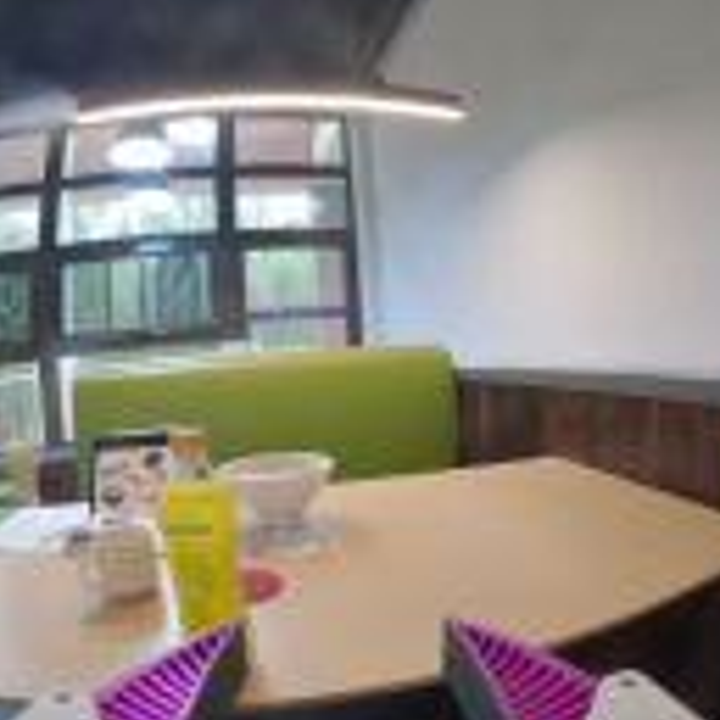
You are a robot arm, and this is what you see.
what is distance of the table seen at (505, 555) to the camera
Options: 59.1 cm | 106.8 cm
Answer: 59.1 cm
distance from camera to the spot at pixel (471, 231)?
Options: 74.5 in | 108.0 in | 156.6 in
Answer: 74.5 in
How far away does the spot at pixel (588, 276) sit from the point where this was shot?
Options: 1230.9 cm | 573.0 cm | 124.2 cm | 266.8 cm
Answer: 124.2 cm
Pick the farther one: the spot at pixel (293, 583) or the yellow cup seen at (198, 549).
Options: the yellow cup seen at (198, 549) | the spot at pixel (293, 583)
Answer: the spot at pixel (293, 583)
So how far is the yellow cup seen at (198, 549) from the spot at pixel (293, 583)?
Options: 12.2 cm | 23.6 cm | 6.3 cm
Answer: 23.6 cm
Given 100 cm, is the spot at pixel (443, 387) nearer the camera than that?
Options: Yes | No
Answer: No
